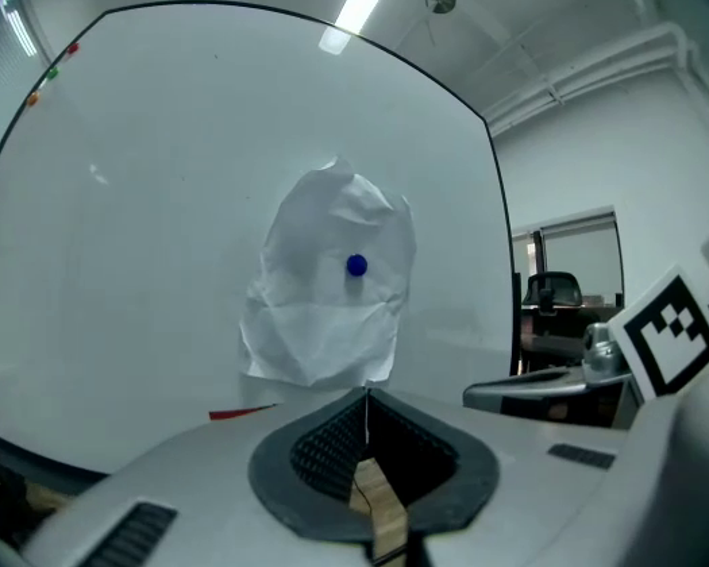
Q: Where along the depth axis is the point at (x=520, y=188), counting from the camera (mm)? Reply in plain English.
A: The estimated depth of the point at (x=520, y=188) from the camera is 1718 mm.
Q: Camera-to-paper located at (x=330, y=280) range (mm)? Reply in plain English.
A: The range from the camera to the paper located at (x=330, y=280) is 258 mm.
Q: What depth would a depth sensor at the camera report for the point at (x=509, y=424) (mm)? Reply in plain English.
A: The distance from the camera to the point at (x=509, y=424) is 57 mm.
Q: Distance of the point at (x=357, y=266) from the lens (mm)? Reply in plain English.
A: Seen from the camera, the point at (x=357, y=266) lies at a depth of 269 mm.
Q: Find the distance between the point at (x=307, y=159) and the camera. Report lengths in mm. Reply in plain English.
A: The point at (x=307, y=159) lies at roughly 256 mm from the camera.
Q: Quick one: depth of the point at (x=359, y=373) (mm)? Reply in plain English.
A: From the viewpoint of this photo, the point at (x=359, y=373) is 262 mm away.
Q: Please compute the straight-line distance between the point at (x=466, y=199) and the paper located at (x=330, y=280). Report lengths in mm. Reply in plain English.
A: Going straight from the point at (x=466, y=199) to the paper located at (x=330, y=280) covers 383 mm.
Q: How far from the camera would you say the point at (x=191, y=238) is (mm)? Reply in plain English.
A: Looking through the camera, the point at (x=191, y=238) is about 191 mm away.
